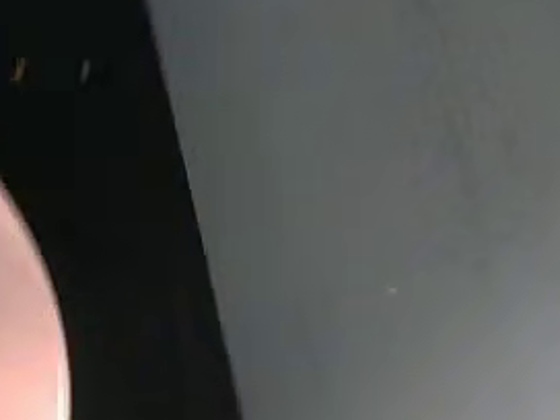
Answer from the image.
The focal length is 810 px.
Q: how far is the point at (215, 46) from the point at (97, 408) in real life
A: 59.7 centimetres
Q: How far does the camera sit from the point at (215, 46)?
A: 92.0 centimetres
Q: Find out if the point at (348, 192) is farther than 200 centimetres from the camera
A: no
Q: Would you say the point at (521, 373) is behind the point at (97, 408), depth-wise, from the camera's view?
A: yes
Q: What's the distance from my viewpoint to the point at (548, 64)?
A: 76.5 centimetres
Q: How much distance lies between the point at (373, 54) and the point at (521, 373), point to point?
A: 35.6 centimetres
Q: Determine whether the point at (373, 54) is located at a distance greater than 41 centimetres from the camera.
A: yes
